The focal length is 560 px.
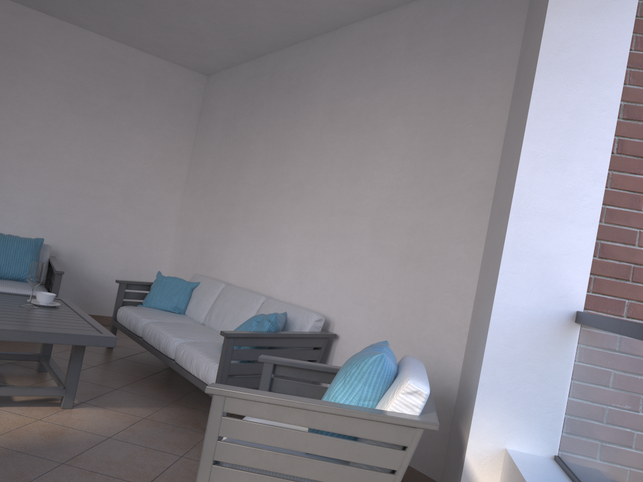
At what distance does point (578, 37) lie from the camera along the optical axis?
2.32 meters

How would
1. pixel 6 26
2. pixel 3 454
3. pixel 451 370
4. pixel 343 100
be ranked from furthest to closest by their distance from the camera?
pixel 6 26 > pixel 343 100 > pixel 451 370 > pixel 3 454

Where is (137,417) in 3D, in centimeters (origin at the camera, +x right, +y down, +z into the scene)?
(-108, 103, 326)

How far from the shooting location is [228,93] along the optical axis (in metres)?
5.75

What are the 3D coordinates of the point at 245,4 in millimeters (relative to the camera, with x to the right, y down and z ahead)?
(-579, -1795, 4227)

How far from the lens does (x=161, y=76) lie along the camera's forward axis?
19.6 feet

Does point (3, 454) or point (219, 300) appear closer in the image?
point (3, 454)

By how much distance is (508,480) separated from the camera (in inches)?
83.4

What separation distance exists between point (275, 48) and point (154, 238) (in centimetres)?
246

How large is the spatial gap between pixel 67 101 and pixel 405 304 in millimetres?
4094

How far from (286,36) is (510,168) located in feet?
9.26

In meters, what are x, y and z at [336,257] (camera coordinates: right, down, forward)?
(0.11, 0.11, 3.85)

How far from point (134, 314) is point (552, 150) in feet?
11.3

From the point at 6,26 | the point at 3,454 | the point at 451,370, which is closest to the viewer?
the point at 3,454

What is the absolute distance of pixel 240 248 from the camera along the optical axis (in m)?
4.97

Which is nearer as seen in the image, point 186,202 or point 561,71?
point 561,71

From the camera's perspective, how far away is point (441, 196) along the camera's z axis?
3186 millimetres

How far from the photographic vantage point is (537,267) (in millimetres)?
2287

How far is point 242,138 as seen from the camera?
532 cm

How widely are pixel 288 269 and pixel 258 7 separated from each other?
201 centimetres

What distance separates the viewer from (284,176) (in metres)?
4.59

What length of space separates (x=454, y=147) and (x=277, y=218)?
1.80 meters
